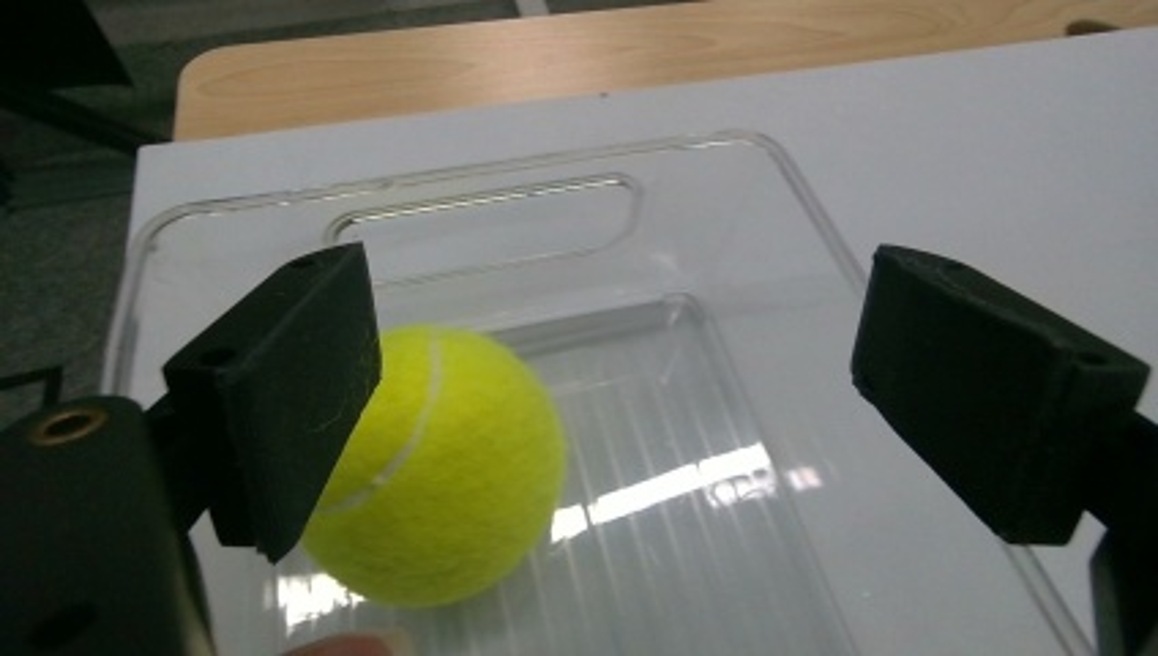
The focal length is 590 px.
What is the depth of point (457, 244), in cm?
23.1
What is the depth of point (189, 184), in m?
0.239
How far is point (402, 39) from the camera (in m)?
0.334
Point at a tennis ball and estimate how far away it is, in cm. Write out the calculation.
Pixel: (441, 496)
Endpoints: (396, 603), (498, 346)
Apparent size = √((498 − 396)² + (603 − 346)²) = 277 px
Real size ≈ 6.0 cm
Depth = focal length × real size ÷ apparent size = 590 × 6.0 ÷ 277 = 12.8 cm
